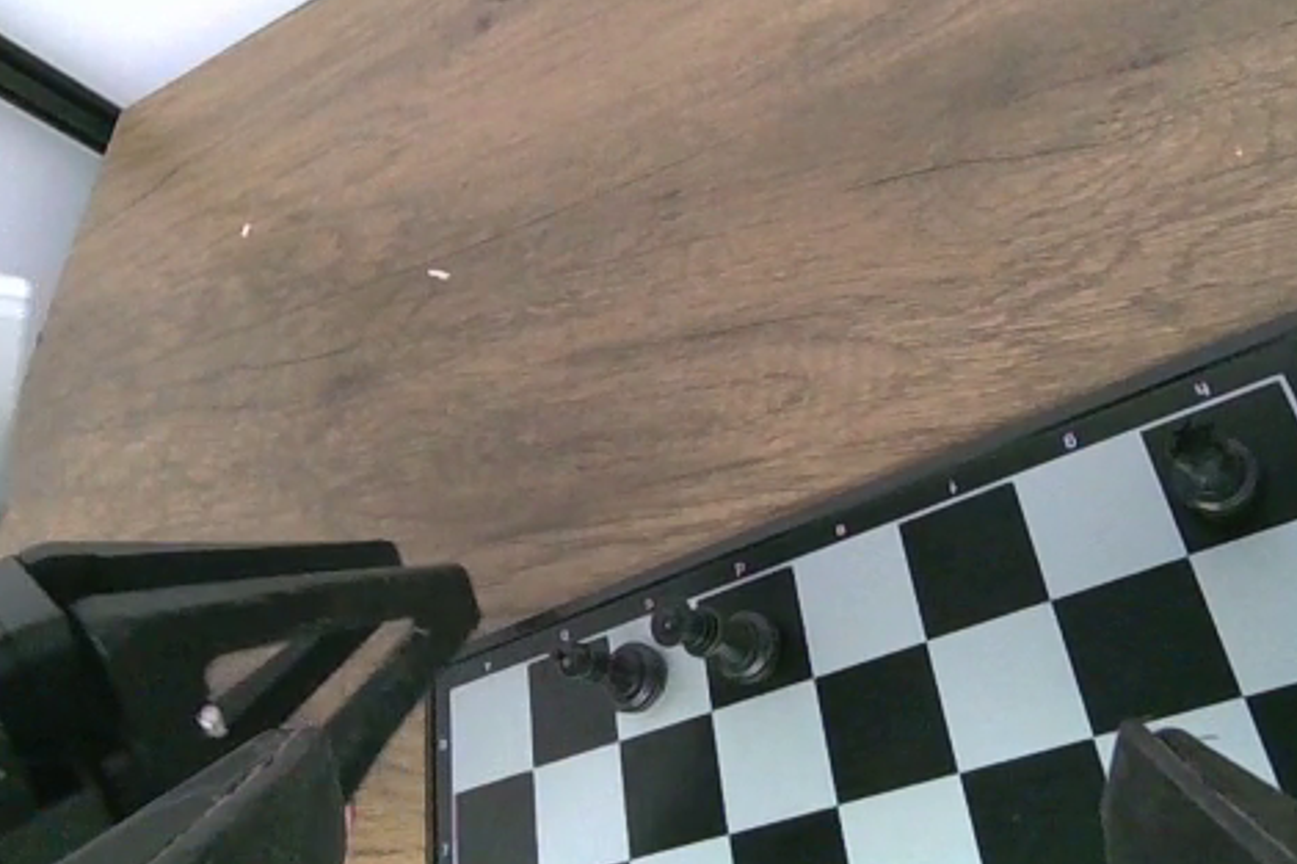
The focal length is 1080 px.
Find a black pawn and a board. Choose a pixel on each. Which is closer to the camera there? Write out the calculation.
Black pawn: pixel (633, 672), depth: about 29.6 cm
Board: pixel (834, 862), depth: about 25.3 cm
Comparison: 25.3 < 29.6
Closer to the camera: board
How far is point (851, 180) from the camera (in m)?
0.35
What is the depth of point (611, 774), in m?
0.30
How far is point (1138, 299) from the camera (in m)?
0.28
